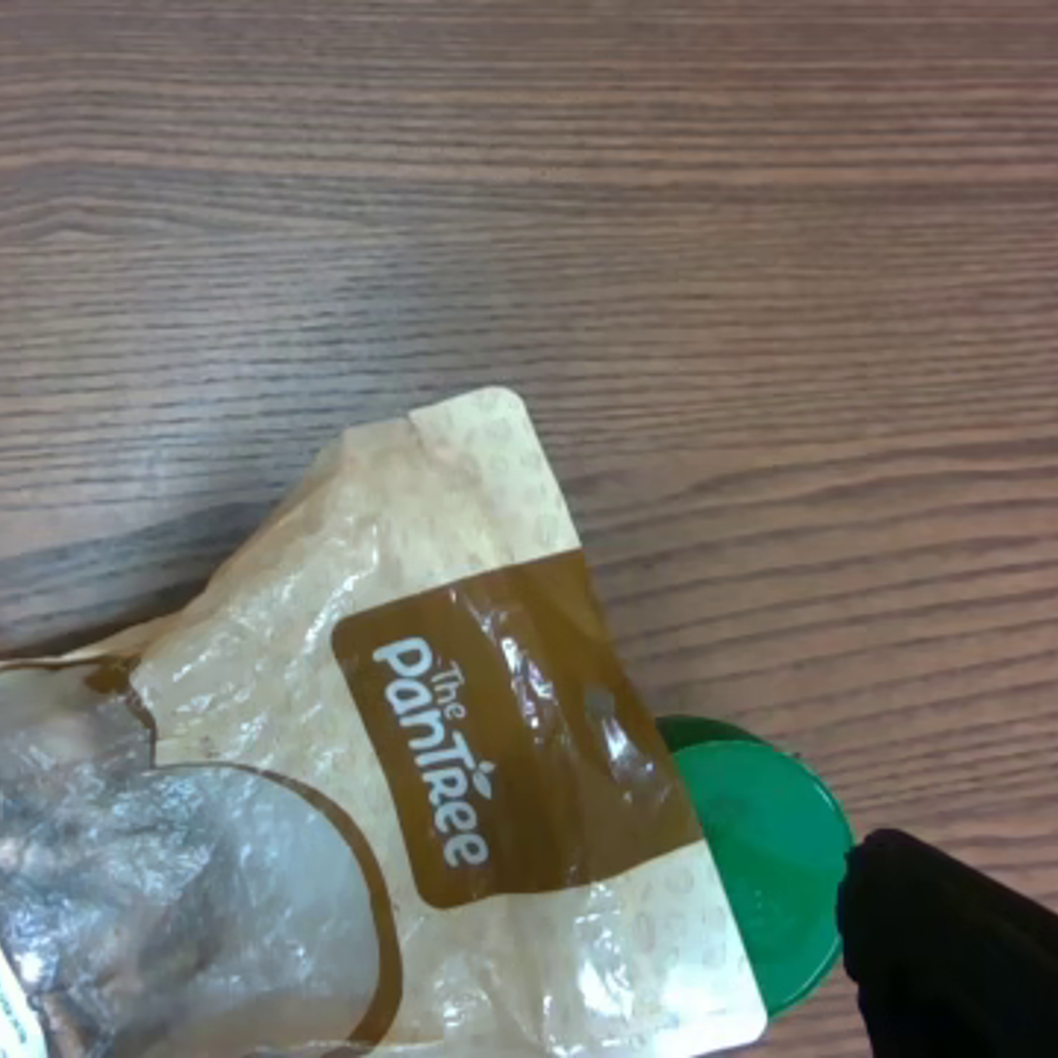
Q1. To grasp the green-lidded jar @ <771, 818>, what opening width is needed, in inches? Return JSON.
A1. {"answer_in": 1.2}

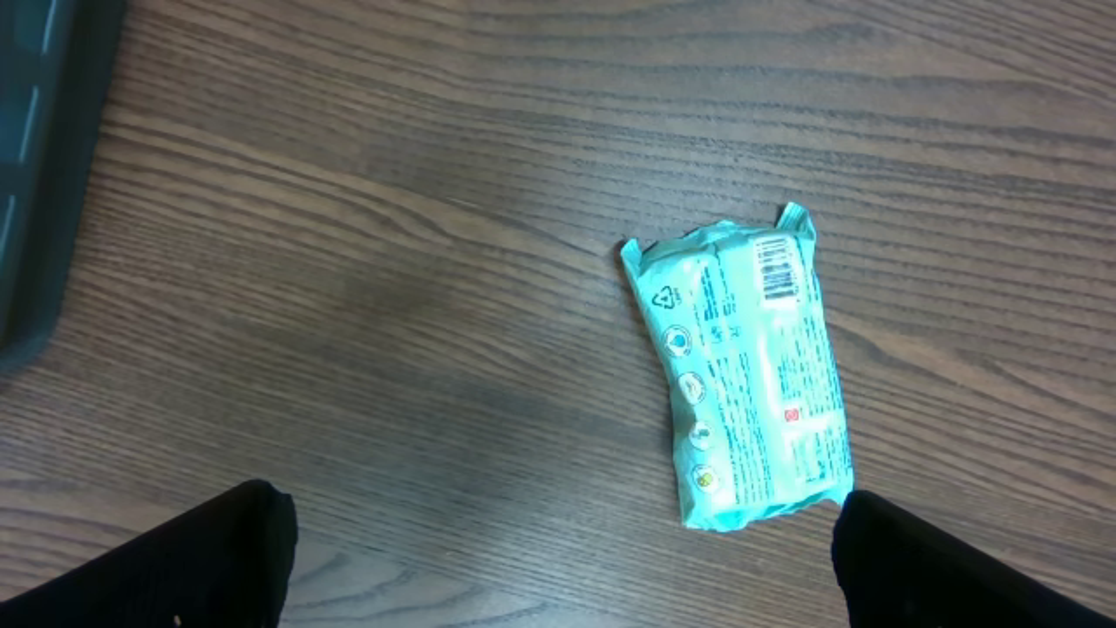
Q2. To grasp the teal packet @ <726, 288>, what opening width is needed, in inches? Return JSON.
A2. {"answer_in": 2.6}

